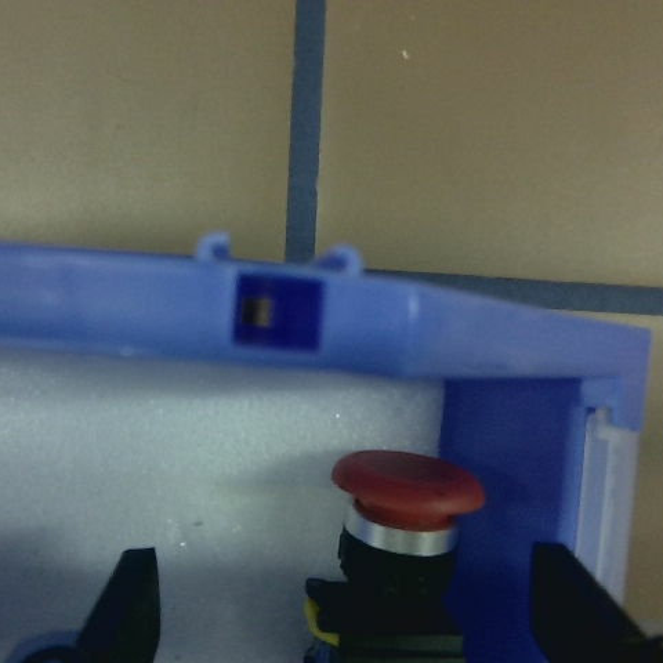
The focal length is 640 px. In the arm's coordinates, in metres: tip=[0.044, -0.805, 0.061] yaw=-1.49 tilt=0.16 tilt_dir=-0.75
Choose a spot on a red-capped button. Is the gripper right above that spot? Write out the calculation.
Red-capped button: at (408, 518)
Going straight down, the gripper lands at: (330, 547)
Error right in the picture ≈ 0.016 m
Error up in the picture ≈ 0.012 m
Picture right, in the arm's axes = (cos(yaw), sin(yaw)) = (cos(-1.49), sin(-1.49)) = (0.081, -0.997)
Picture up, in the arm's axes = (-sin(yaw), cos(yaw)) = (0.997, 0.081)
Move = error right × picture right + error up × picture up = 0.016 × (0.081, -0.997) + 0.012 × (0.997, 0.081) = (0.013, -0.015) m
Target = tip + move = (0.044, -0.805) + (0.013, -0.015) = (0.057, -0.820) m
Distance to move = √(0.013² + (-0.015)²) = 0.01985 m
Lined up (within 0.02 m)? 0.01985 < 0.02, so yes
